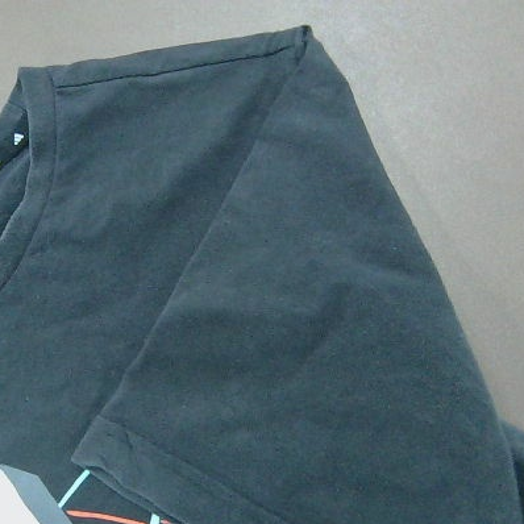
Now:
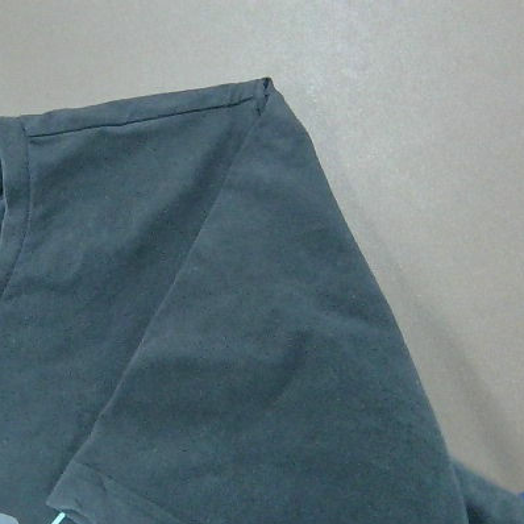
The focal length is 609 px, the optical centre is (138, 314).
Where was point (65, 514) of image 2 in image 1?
[89, 471]
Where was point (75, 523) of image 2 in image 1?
[100, 480]
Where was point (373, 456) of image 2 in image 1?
[415, 410]
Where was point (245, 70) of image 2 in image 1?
[282, 19]
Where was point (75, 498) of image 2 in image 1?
[101, 455]
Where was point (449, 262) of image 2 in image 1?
[494, 215]
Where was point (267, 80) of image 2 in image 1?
[306, 28]
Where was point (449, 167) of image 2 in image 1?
[496, 118]
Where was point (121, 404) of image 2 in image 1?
[150, 359]
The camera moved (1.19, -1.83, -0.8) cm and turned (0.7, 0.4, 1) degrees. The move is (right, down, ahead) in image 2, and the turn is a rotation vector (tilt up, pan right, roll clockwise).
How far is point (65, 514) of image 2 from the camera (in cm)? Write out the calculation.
Match in image 1: (89, 471)
Lens distortion: small
With the camera's turn undone = (89, 471) rotated by (-0.7, -0.4, -1) degrees = (87, 480)
Disparity in y = 480 - 514 = -34 px
Pixels from centre = 480 - 314 = 166 px
Depth = (focal length · move down - pixels from centre · move ahead) / disparity = (609 · (-1.83) - 166 · (-0.8)) / (-34) = (-1114.47 - (-132.8)) / (-34) = -981.67 / (-34) = 28.9 cm
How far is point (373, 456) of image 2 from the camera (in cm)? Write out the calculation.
Match in image 1: (415, 410)
Lens distortion: small
With the camera's turn undone = (415, 410) rotated by (-0.7, -0.4, -1) degrees = (412, 413)
Disparity in y = 413 - 456 = -43 px
Pixels from centre = 413 - 314 = 99 px
Depth = (focal length · move down - pixels from centre · move ahead) / disparity = (609 · (-1.83) - 99 · (-0.8)) / (-43) = (-1114.47 - (-79.2)) / (-43) = -1035.27 / (-43) = 24.1 cm
